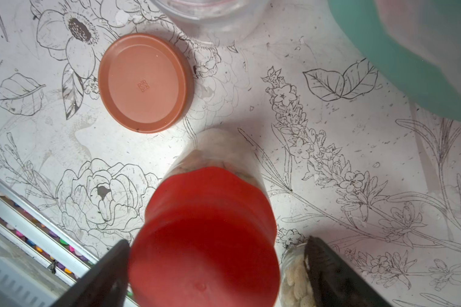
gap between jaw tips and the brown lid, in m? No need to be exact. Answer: 0.14 metres.
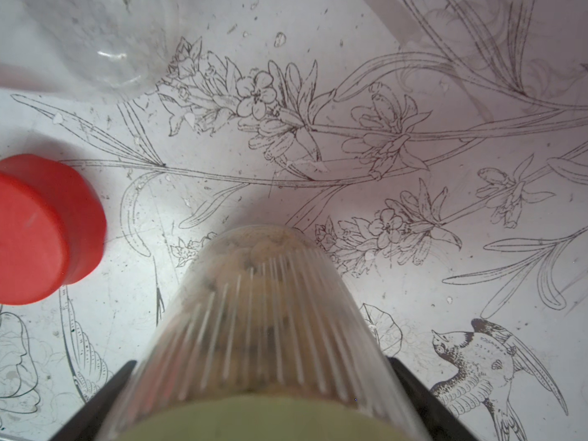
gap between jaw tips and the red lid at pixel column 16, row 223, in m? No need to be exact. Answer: 0.13 metres.
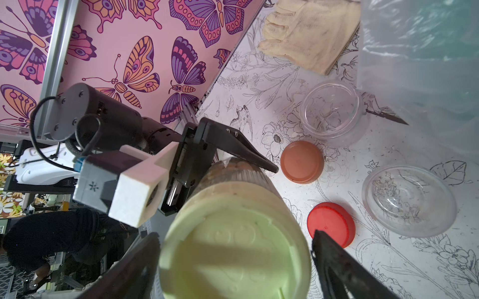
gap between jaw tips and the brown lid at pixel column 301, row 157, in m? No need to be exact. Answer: 0.28 metres.
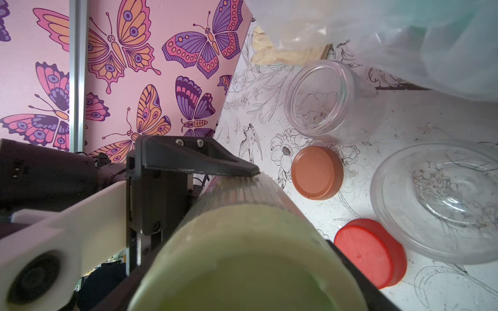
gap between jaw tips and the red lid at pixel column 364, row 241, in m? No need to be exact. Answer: 0.19 metres.
